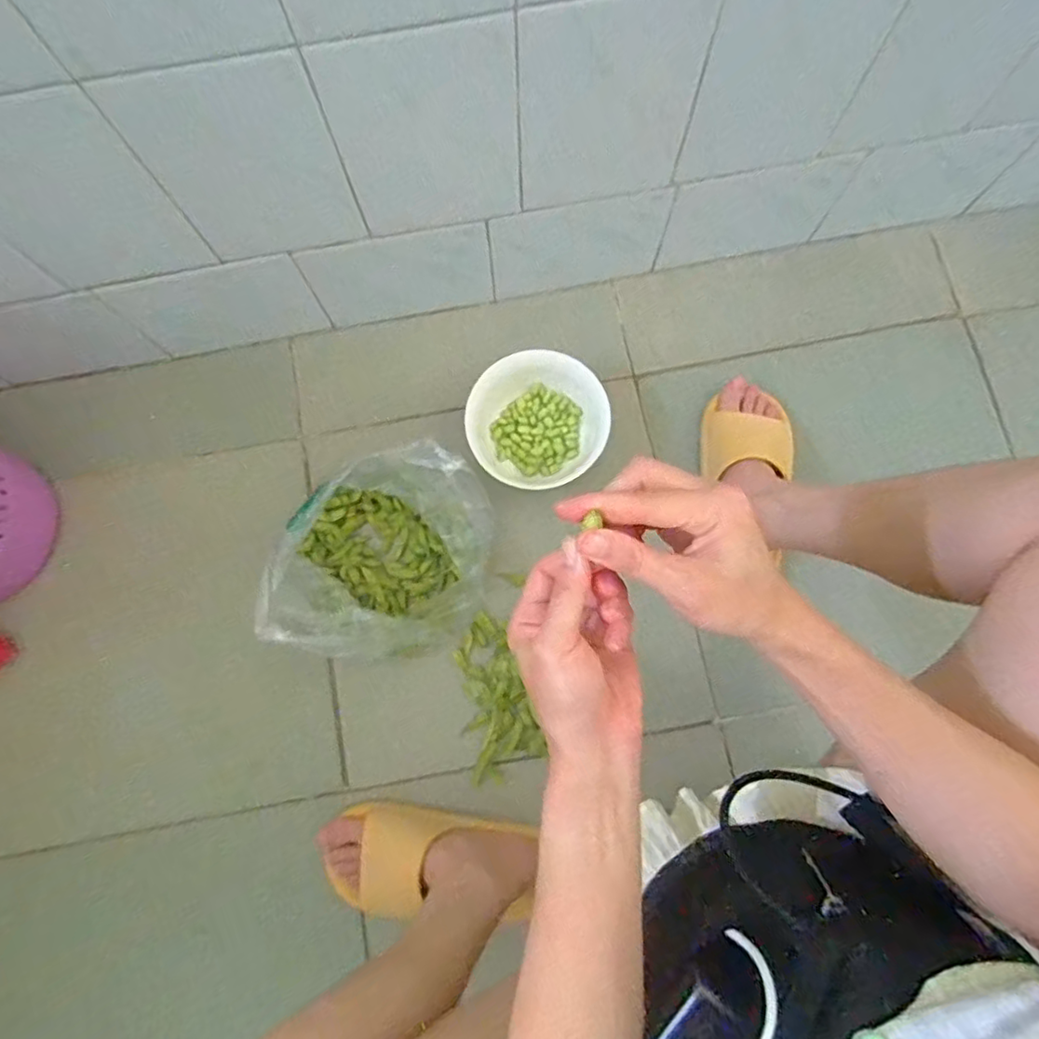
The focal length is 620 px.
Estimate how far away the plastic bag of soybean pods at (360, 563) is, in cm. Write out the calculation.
Endpoints: (266, 564), (489, 564)
Real span: about 22.6 cm
Apparent span = 489 - 266 = 223 px
Distance = focal length * real span / apparent span = 620 * 22.6 / 223 = 62.8 cm
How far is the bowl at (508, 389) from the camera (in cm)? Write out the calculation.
Endpoints: (464, 420), (611, 420)
Real span: about 16.3 cm
Apparent span = 611 - 464 = 147 px
Distance = focal length * real span / apparent span = 620 * 16.3 / 147 = 68.7 cm
